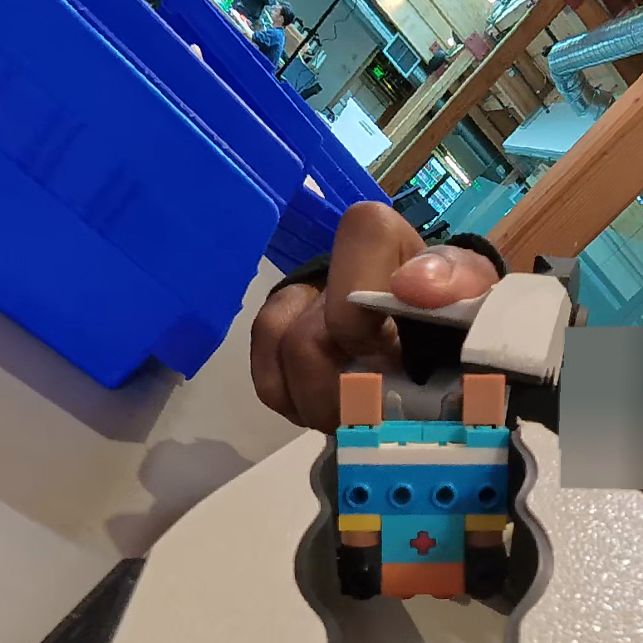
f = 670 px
- What's the depth of the point at [252, 629] in this frame?
A: 0.077 m B: 0.055 m C: 0.039 m
- A
- So how far is the point at [3, 66] from the point at [252, 629]?
A: 0.316 m B: 0.222 m C: 0.156 m D: 0.451 m
- B
- The point at [3, 66] vs the point at [306, 566]: is the first one nearer the camera?
A: Yes B: No
- B
- Is the distance from the camera to the point at [536, 490] greater than the distance to the point at [2, 547]?
A: Yes B: No
- B
- Give me the range from the camera to the point at [28, 346].
A: 0.278 m B: 0.184 m C: 0.080 m D: 0.121 m
- A
- How distant is the point at [2, 547] from the point at [28, 346]?
A: 0.151 m B: 0.106 m
- B
- how far apart the point at [536, 490] and the point at [306, 566]
A: 0.038 m B: 0.018 m
- A
